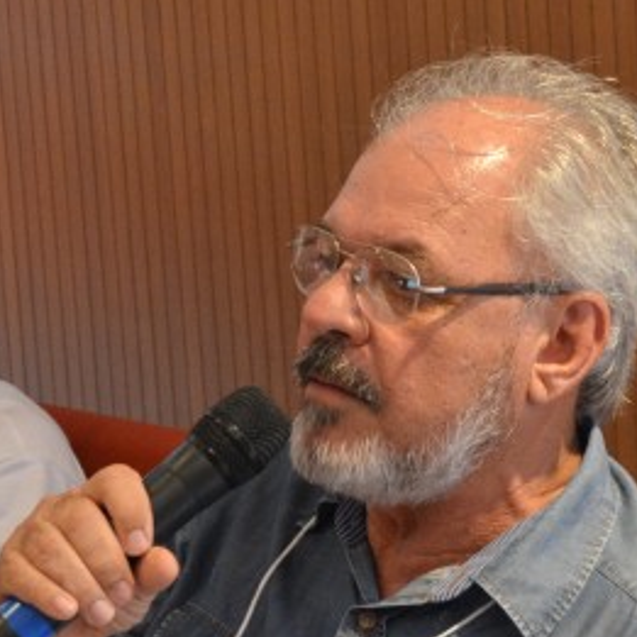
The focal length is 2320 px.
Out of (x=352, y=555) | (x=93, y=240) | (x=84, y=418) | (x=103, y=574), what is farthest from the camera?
(x=93, y=240)

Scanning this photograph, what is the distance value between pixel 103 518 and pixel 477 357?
1.27ft

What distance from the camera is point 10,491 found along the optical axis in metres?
2.65

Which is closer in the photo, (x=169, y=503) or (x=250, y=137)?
(x=169, y=503)

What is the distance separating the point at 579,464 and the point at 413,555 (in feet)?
0.57

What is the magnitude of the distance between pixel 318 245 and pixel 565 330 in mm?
236

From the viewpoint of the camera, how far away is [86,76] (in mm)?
3522

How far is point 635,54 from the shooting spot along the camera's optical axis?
2.77 meters

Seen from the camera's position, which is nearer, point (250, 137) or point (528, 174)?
point (528, 174)

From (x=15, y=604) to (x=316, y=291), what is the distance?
0.44 metres

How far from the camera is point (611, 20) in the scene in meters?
2.79

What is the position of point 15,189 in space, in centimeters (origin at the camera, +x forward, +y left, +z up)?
(369, 48, 21)

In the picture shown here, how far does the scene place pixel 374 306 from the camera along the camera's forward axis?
206 centimetres

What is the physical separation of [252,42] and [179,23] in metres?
0.15

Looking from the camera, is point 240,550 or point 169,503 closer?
point 169,503

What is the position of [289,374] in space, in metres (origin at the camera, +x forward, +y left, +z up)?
(3.31, 0.04, -0.08)

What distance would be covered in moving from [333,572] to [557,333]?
1.02 ft

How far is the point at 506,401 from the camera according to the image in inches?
80.8

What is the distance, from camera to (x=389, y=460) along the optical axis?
6.64 ft

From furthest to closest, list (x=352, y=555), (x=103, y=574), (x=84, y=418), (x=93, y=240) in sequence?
(x=93, y=240) > (x=84, y=418) > (x=352, y=555) > (x=103, y=574)

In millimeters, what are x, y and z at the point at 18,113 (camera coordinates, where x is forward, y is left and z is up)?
(3651, 473, 323)

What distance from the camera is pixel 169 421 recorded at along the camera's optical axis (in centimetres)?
355

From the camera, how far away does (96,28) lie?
11.4 ft
